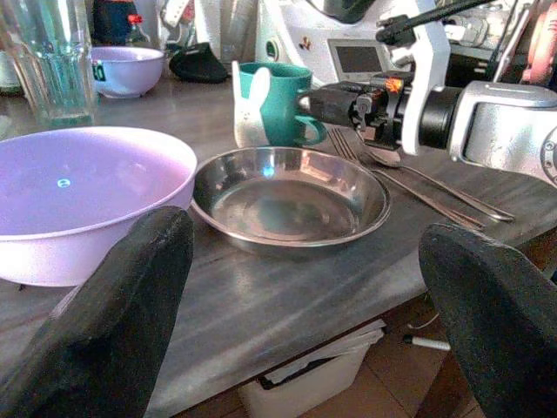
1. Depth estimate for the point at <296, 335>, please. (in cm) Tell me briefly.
From the viewpoint of this photo, the point at <296, 335> is 20.1 centimetres away.
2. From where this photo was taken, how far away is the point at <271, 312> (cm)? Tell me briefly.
In this image, the depth of the point at <271, 312> is roughly 21.0 centimetres.
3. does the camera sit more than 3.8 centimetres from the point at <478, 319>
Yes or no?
Yes.
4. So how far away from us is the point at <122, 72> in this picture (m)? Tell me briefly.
The depth of the point at <122, 72> is 0.520 metres.
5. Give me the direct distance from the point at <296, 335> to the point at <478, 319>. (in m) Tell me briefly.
The point at <478, 319> lies at a distance from the point at <296, 335> of about 0.139 metres.
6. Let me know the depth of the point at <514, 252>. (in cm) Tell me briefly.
The point at <514, 252> sits 7.8 centimetres from the camera.
